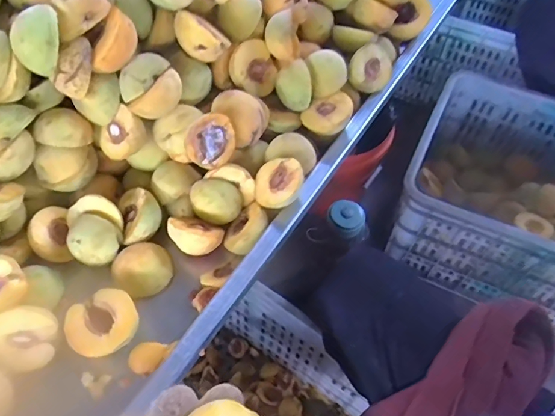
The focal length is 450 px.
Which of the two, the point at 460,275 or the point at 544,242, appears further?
the point at 460,275

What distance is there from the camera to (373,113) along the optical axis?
0.60 metres

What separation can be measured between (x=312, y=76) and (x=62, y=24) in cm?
29.0

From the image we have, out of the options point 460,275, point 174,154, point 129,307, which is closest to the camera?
point 129,307

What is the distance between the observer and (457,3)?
137.3 cm

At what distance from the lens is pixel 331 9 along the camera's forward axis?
2.146 ft

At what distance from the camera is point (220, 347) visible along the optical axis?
897mm

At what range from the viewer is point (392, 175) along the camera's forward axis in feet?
3.63

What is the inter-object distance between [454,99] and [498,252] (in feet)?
1.24

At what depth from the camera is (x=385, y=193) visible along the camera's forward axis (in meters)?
1.11

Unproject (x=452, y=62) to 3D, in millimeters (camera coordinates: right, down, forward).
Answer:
(460, -383, 1177)

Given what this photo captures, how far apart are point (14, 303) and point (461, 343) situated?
46.3cm

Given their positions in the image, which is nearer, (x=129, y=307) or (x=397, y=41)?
(x=129, y=307)

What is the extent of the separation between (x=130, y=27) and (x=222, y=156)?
0.546 ft

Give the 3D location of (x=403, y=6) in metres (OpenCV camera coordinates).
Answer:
(0.186, -0.298, 0.662)

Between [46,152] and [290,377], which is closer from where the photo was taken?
[46,152]

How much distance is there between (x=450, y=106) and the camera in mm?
1048

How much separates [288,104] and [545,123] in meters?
0.78

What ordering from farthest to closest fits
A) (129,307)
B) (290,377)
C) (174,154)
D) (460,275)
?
(460,275) → (290,377) → (174,154) → (129,307)

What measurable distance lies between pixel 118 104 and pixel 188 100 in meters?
0.08

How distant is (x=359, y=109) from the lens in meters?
0.63

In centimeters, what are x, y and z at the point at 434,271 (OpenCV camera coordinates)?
(34.4, 13.9, 98.1)

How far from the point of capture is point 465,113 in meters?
1.06
